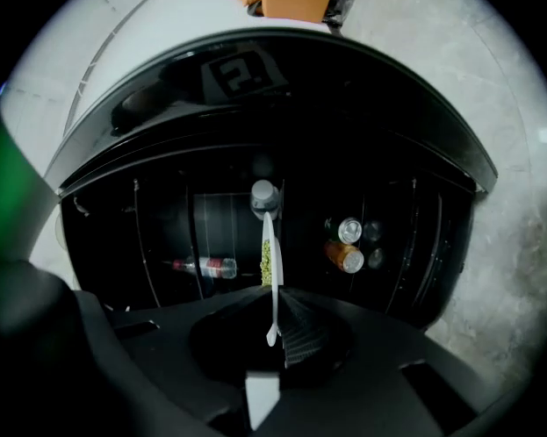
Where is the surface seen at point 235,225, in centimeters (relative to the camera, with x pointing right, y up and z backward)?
(-11.8, -2.1, -40.7)

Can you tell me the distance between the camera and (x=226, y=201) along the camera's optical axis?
1.311 ft

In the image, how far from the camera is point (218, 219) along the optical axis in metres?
0.408

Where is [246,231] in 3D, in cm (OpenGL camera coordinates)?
(-8.5, -4.0, -40.9)

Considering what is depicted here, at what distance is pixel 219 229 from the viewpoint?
1.349 feet

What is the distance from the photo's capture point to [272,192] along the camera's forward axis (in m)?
0.237

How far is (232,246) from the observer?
1.359ft

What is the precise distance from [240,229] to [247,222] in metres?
0.032

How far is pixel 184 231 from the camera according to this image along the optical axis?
42.1 cm

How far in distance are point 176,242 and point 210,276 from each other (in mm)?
188

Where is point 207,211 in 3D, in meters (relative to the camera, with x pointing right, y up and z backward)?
(-0.213, 0.025, -0.405)

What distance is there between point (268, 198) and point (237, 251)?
9.92 inches

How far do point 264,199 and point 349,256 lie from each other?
21.6cm

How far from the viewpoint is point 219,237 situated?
16.30 inches

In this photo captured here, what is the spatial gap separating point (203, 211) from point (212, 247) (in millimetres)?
121

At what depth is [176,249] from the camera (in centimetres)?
43.0

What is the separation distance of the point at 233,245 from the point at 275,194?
25.0 cm

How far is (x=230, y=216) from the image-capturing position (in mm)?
405
